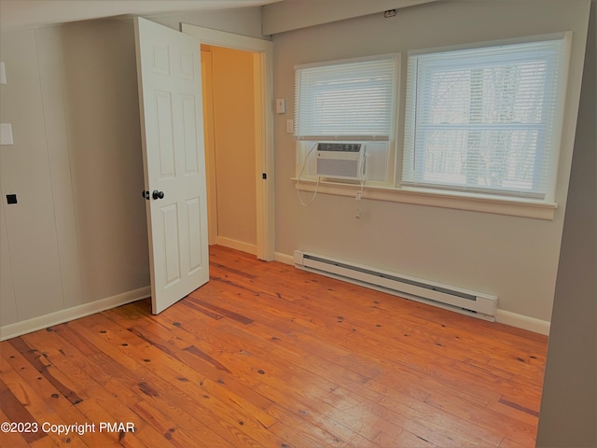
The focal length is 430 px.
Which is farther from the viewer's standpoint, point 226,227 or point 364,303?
point 226,227

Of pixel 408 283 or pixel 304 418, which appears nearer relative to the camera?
pixel 304 418

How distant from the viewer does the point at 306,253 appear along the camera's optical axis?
13.6ft

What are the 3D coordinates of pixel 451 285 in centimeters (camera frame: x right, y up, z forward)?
(115, -46, 326)

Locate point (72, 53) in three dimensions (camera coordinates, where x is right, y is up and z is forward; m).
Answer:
(-1.50, 1.13, 2.86)

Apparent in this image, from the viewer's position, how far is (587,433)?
107 cm

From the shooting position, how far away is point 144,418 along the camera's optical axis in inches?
79.8

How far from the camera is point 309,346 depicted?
272 cm

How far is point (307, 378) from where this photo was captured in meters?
2.37

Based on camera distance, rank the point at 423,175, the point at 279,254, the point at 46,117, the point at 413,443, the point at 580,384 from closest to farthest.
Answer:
the point at 580,384 < the point at 413,443 < the point at 46,117 < the point at 423,175 < the point at 279,254

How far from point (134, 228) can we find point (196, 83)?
1232 millimetres

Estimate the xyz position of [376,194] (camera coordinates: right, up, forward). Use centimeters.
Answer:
(64, 24, 356)

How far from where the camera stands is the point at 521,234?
113 inches

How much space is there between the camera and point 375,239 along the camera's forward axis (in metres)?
3.65

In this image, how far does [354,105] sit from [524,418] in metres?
2.54

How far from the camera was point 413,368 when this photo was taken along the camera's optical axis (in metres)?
2.47

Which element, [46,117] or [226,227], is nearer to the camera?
[46,117]

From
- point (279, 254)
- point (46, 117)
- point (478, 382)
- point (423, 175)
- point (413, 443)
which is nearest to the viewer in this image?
point (413, 443)

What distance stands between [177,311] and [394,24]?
270cm

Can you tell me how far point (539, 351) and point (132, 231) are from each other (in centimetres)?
294

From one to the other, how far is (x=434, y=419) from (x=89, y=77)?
2.98 meters

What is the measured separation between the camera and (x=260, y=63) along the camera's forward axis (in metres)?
4.08

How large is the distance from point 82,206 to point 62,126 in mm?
555
